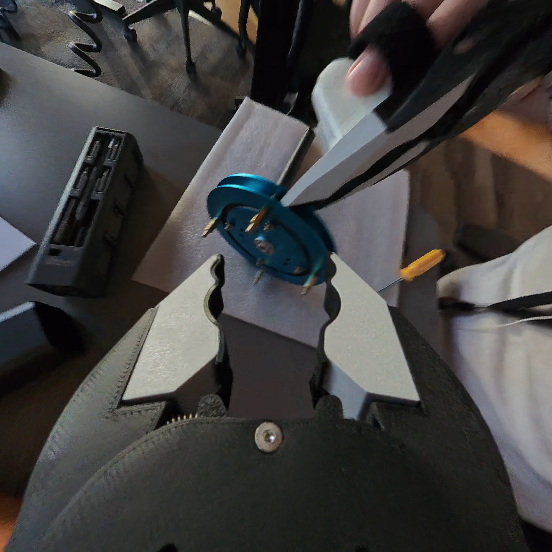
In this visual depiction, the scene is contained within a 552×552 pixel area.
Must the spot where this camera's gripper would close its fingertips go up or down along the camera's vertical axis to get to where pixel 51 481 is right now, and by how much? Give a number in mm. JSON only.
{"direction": "down", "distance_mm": 56}

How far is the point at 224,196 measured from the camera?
16.6cm

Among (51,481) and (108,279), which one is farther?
(108,279)

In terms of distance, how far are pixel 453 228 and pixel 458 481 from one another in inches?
67.81

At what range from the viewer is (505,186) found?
163.4 cm

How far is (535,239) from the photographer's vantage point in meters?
0.29

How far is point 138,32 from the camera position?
1376mm

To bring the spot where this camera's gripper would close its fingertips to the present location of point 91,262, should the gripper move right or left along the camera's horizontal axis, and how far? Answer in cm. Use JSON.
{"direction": "left", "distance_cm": 15.4}

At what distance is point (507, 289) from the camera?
28.2 cm

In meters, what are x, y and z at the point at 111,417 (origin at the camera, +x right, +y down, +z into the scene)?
(-0.041, 0.035, 0.058)

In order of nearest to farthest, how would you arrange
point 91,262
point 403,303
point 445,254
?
point 91,262 → point 403,303 → point 445,254

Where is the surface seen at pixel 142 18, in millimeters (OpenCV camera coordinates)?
(-731, -1408, 1265)

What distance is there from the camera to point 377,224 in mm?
310

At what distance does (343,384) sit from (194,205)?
0.842 ft

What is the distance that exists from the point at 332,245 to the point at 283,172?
17.1 cm

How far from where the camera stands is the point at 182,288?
103 millimetres

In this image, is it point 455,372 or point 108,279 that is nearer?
point 108,279

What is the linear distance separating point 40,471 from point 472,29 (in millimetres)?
193

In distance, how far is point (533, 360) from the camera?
0.757 ft

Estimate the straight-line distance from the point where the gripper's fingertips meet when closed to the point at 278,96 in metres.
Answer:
0.66

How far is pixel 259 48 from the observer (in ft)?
1.75

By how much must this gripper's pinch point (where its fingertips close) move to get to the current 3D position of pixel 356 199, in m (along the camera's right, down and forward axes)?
(0.111, -0.090, 0.165)

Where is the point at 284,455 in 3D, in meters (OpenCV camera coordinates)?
(0.002, 0.037, 0.047)

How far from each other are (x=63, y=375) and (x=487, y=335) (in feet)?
1.42

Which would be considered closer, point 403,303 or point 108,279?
point 108,279

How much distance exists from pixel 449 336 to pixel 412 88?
309 mm

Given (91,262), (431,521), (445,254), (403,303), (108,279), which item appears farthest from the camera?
(445,254)
